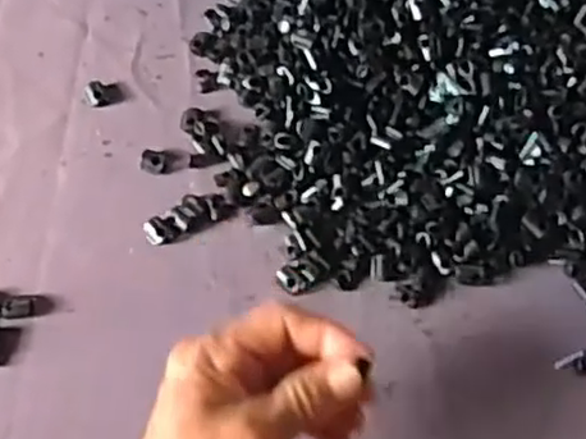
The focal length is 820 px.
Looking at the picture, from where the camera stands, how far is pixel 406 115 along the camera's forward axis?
45.7 cm

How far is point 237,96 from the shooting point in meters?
0.479

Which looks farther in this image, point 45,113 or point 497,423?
point 45,113

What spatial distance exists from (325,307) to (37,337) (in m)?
0.152

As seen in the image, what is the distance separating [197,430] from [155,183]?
0.596 ft

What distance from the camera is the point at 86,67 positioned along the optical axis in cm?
48.7

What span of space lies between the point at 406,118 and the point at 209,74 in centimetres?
12.1

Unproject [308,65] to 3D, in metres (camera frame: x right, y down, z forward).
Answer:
(0.009, -0.088, 0.463)

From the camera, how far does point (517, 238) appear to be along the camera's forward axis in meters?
0.442

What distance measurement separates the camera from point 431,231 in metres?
0.438

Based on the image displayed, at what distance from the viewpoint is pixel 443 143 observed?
1.475 ft

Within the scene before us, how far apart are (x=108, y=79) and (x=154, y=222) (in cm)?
10.1

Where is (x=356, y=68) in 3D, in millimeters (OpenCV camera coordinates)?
(36, -87, 462)

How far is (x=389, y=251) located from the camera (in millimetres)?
439

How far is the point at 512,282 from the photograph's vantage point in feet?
1.450

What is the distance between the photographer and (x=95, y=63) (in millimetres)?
488

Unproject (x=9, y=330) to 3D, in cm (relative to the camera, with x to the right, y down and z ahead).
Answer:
(-14.9, 5.8, 42.8)

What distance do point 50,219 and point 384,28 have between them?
0.217 m

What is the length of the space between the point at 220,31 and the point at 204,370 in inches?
9.40
